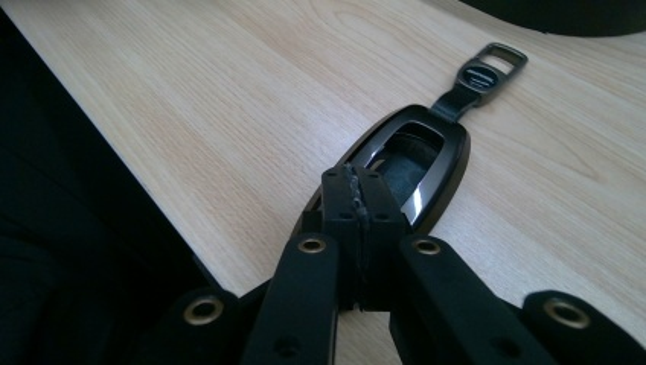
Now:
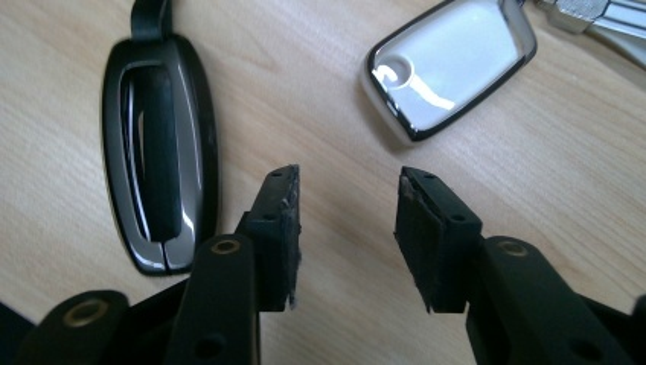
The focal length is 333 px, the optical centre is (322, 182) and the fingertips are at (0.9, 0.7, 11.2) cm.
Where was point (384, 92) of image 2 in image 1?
out of view
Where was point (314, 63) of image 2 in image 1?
[643, 181]
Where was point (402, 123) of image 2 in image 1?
out of view
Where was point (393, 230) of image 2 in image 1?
out of view
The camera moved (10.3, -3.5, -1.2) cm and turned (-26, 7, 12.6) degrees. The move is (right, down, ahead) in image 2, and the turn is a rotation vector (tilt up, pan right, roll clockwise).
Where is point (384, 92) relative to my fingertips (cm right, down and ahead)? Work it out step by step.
Same point in image 1: out of view, so can't triangulate
Depth ≈ 12.2 cm
Right of the camera = (x − centre x) × depth / focal length = (384 − 322) × 12.2 / 333 = 2.3 cm
Down from the camera = (y − centre y) × depth / focal length = (92 − 182) × 12.2 / 333 = -3.3 cm
From the fingertips = (right, down, depth) − fingertips = (2.3, -3.3, 12.2) − (0.9, 0.7, 11.2) = (1.4, -4.0, 1.0) cm
Between the fingers? no
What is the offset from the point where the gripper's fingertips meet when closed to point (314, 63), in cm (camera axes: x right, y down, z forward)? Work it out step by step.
Same point in image 1: (643, 181)
Lens distortion: small
With the camera's turn undone = (643, 181) rotated by (26, -7, -12.6) degrees = (589, -45)
Disparity in x = 589 − 314 = 275 px
Pixels from centre = 589 − 322 = 267 px
Depth = (focal length × move right − pixels from centre × move ahead) / disparity = (333 × 10.3 − 267 × (-1.2)) / 275 = (3429.9 − (-320.4)) / 275 = 3750.3 / 275 = 13.6 cm
Right of the camera = (x − centre x) × depth / focal length = (314 − 322) × 13.6 / 333 = -0.3 cm
Down from the camera = (y − centre y) × depth / focal length = (63 − 182) × 13.6 / 333 = -4.9 cm
From the fingertips = (right, down, depth) − fingertips = (-0.3, -4.9, 13.6) − (0.9, 0.7, 11.2) = (-1.2, -5.6, 2.4) cm
Between the fingers? no
